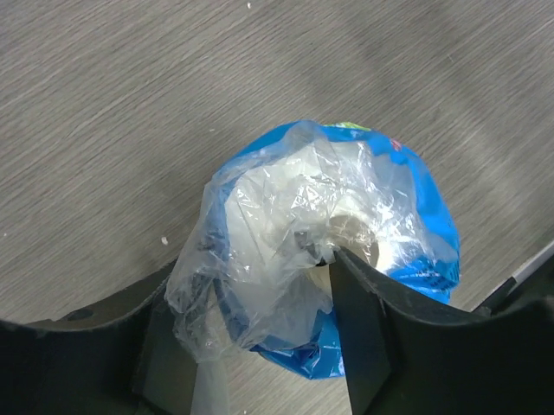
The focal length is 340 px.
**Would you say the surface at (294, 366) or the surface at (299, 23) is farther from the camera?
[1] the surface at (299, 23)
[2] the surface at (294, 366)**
[1]

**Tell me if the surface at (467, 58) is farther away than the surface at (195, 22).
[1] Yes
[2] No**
[1]

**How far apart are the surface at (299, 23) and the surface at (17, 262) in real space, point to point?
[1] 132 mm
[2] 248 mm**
[2]

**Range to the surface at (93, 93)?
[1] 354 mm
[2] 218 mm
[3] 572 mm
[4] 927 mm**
[2]

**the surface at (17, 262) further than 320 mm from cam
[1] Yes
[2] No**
[2]

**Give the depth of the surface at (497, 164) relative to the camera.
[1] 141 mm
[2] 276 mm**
[2]

